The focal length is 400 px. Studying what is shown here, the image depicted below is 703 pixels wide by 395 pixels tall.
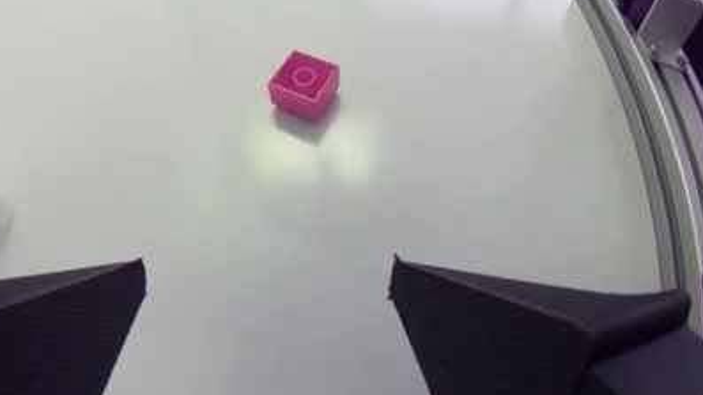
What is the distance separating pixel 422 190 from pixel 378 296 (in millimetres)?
64

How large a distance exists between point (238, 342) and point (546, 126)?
0.23 m

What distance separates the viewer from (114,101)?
0.782ft

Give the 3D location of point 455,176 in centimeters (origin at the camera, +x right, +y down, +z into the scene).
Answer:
(6.1, -1.1, 22.7)

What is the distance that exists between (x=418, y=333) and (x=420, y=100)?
177 millimetres

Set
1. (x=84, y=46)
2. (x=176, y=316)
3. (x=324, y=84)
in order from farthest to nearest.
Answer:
(x=84, y=46)
(x=324, y=84)
(x=176, y=316)

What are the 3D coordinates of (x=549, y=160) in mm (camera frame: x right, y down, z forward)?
(129, -21, 236)

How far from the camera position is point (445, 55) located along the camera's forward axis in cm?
26.6

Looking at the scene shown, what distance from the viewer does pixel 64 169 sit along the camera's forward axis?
0.21 m

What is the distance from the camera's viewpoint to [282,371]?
0.18 m

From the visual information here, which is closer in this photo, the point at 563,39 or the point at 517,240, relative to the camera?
the point at 517,240

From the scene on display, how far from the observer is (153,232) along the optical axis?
7.97 inches

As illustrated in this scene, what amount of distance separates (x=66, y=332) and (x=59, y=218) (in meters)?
0.19

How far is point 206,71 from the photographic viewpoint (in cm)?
25.2

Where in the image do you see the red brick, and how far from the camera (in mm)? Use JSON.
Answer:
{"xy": [305, 80], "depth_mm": 233}

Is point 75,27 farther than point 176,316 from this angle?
Yes

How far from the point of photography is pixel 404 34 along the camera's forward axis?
10.75 inches

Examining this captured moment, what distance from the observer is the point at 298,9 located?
0.28m
